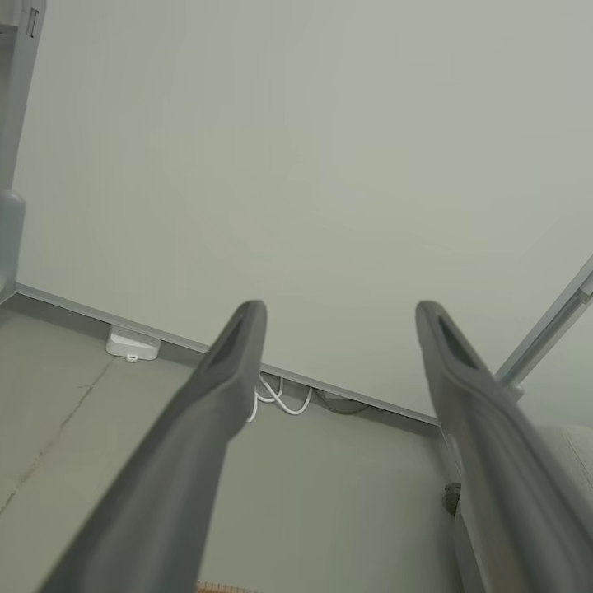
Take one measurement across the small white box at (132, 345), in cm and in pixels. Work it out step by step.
Physical size ~ 9.4 cm
Edge pixels: (108, 338), (157, 354)
Apparent size = sqrt((157 - 108)**2 + (354 - 338)**2) = 52 px
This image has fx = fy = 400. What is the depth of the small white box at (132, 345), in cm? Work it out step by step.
Distance from the camera = focal length * physical size / apparent size = 400 * 9.4 / 52 = 72.3 cm
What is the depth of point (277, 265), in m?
0.73
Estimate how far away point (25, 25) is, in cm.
51.4
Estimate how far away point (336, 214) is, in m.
0.69
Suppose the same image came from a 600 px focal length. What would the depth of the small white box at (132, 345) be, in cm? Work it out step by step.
Distance from the camera = focal length * physical size / apparent size = 600 * 9.4 / 52 = 108.5 cm
